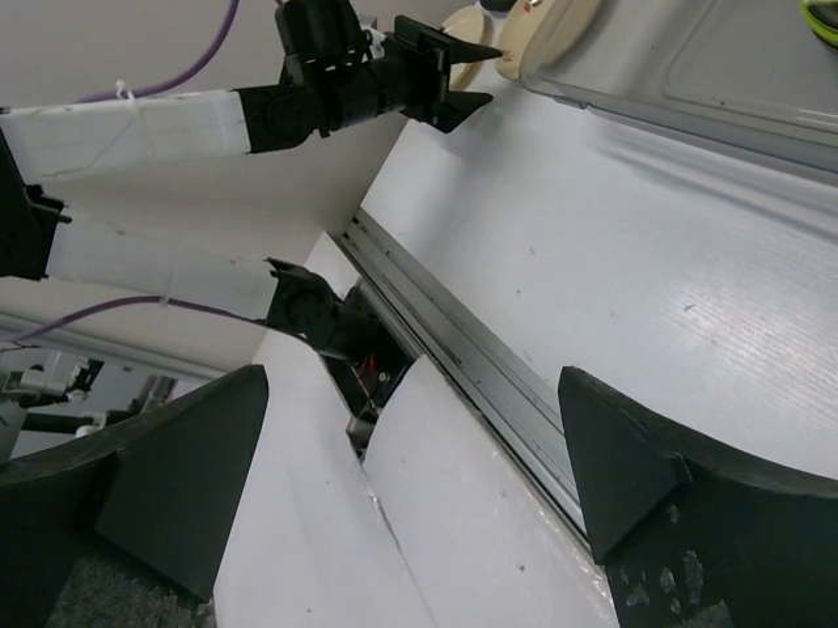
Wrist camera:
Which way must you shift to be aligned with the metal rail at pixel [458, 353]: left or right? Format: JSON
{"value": "right"}
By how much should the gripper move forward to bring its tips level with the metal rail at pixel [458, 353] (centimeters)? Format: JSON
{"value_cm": 21.9}
